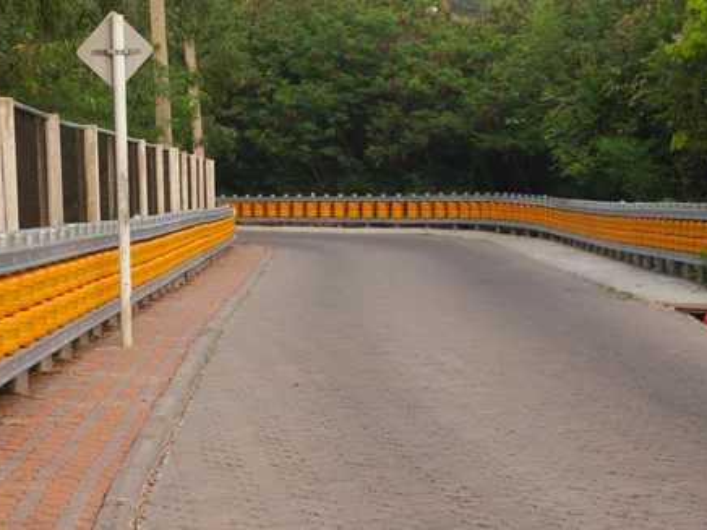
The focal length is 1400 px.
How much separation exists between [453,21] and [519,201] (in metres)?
31.8

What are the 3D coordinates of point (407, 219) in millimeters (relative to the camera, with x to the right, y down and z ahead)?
(2002, -1673, 51652)

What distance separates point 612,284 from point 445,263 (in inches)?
266

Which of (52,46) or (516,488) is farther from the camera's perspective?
(52,46)

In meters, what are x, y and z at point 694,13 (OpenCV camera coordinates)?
(8.02, -5.90, 32.92)

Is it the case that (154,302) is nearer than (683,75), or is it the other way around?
(154,302)

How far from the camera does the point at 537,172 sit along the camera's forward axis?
2548 inches

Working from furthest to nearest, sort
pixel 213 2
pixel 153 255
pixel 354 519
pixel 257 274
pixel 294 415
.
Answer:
pixel 213 2 → pixel 257 274 → pixel 153 255 → pixel 294 415 → pixel 354 519

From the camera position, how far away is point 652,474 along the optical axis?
804 centimetres

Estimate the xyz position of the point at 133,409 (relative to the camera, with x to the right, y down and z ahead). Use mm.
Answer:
(-1571, 1032, 10027)

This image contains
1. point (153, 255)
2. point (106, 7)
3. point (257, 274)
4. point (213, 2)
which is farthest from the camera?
point (213, 2)

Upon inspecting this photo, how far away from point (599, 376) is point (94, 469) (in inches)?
206

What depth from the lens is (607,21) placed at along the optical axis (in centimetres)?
5232

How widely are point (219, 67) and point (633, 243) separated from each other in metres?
34.7

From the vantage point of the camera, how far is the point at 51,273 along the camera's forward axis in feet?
37.4

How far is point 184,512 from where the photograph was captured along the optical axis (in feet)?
23.8

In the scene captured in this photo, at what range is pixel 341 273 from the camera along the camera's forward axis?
83.9ft

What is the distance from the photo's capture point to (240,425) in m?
9.78

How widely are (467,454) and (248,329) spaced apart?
743 cm

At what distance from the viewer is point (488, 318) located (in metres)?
16.7

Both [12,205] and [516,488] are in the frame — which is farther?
[12,205]

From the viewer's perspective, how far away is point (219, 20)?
70078mm

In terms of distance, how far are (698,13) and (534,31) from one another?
3092cm
